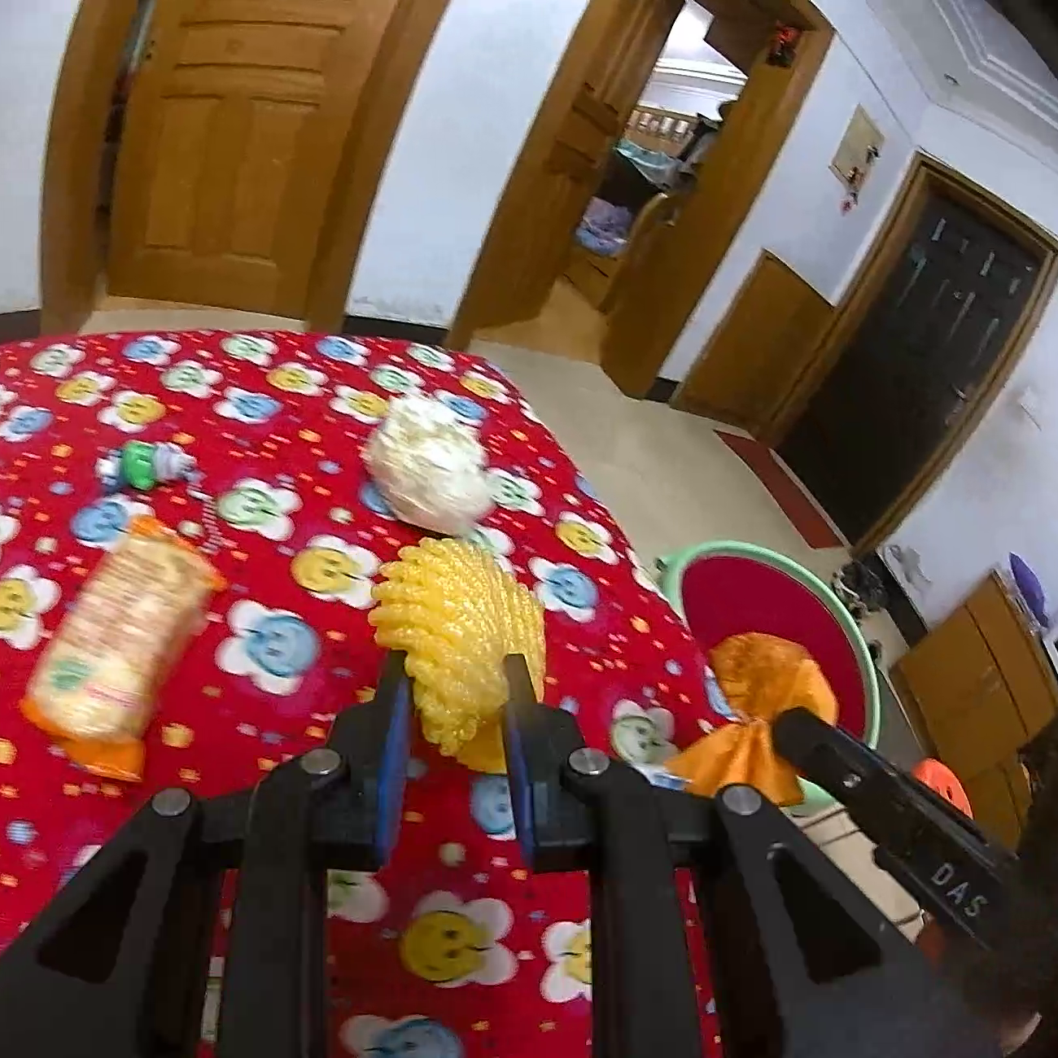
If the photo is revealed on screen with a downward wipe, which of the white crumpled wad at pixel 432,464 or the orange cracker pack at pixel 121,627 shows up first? The white crumpled wad
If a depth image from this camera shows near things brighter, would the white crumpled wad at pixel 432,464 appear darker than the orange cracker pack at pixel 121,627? Yes
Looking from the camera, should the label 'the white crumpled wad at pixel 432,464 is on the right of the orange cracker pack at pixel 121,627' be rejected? No
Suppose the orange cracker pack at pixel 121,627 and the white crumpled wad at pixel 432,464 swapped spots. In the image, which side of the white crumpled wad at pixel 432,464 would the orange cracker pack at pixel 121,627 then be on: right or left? Right
